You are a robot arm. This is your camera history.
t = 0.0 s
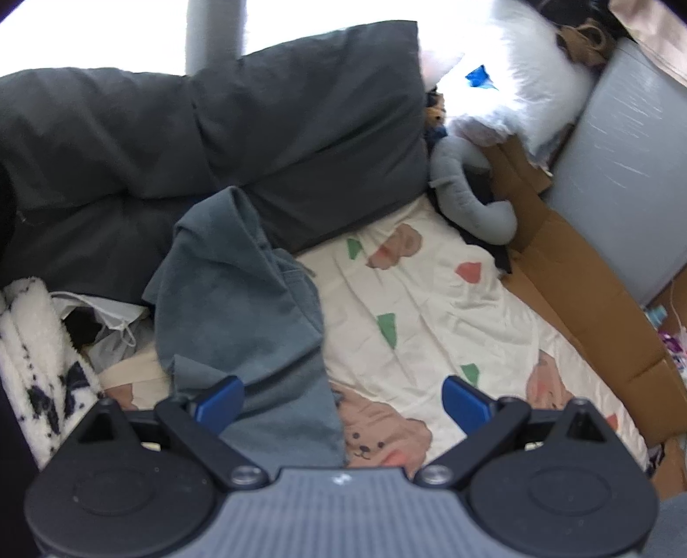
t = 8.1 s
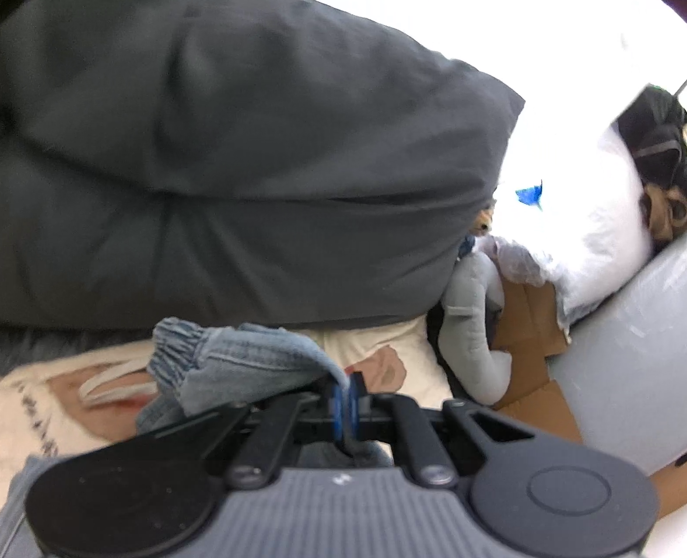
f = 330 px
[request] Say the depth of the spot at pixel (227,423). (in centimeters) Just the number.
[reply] 7.8
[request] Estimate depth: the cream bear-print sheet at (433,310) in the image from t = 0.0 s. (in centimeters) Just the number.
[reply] 64.0
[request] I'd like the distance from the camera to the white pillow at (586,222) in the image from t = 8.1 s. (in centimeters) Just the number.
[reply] 52.4
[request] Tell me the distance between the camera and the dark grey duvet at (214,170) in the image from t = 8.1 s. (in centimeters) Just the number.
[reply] 24.8
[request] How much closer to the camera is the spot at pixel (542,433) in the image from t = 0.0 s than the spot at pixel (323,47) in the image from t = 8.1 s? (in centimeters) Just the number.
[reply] 15.9
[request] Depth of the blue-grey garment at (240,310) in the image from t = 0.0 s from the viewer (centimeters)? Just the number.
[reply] 45.4
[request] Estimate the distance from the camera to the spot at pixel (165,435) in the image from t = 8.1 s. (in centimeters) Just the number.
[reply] 6.6
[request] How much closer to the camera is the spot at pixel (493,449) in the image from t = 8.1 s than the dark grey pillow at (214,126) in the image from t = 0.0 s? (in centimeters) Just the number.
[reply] 36.0
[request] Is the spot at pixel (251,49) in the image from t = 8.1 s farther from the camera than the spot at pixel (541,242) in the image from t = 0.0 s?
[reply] No.
